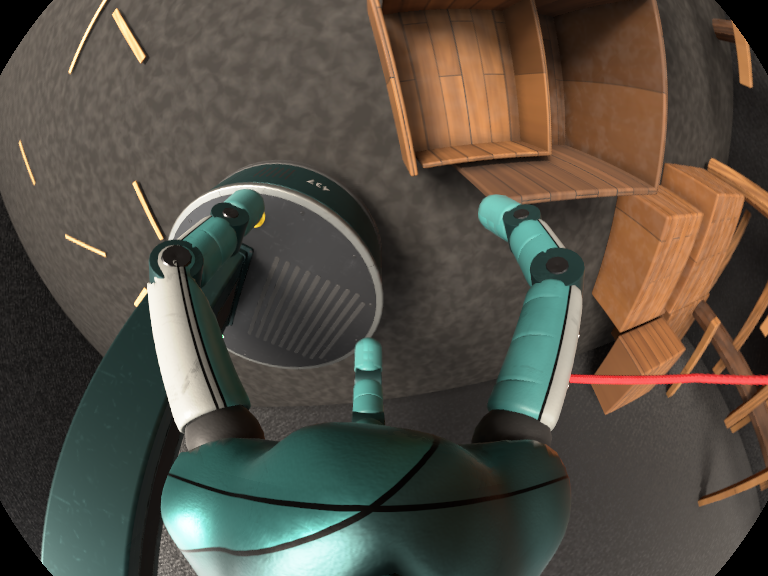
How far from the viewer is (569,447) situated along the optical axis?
34.08 inches

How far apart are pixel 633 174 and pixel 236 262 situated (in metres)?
0.796

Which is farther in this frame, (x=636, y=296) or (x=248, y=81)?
(x=636, y=296)

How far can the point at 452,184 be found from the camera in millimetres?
637

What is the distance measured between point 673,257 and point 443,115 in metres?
0.888

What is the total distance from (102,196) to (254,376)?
109.4 centimetres

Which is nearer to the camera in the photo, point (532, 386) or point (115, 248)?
point (532, 386)

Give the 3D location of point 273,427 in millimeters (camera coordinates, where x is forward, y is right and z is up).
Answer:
(1301, -643, -812)

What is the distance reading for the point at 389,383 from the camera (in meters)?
1.230

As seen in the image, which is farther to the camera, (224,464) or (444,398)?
(444,398)

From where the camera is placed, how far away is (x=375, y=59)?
433 millimetres

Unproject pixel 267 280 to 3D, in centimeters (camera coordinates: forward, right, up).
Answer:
(50.4, -23.7, 1.5)

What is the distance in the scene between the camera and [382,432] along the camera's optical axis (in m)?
0.031

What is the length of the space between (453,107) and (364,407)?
0.569 metres

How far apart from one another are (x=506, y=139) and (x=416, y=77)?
0.801 feet

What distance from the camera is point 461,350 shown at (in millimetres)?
1084

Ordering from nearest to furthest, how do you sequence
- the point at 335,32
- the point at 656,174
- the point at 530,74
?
the point at 656,174
the point at 530,74
the point at 335,32

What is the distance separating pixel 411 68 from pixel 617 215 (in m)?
0.822

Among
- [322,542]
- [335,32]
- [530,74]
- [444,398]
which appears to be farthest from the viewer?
[444,398]

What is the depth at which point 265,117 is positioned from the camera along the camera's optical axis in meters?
0.501

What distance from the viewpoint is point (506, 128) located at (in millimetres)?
477

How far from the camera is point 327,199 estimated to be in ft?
1.491

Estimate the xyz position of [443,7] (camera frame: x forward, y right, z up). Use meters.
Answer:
(0.298, 0.117, 0.551)
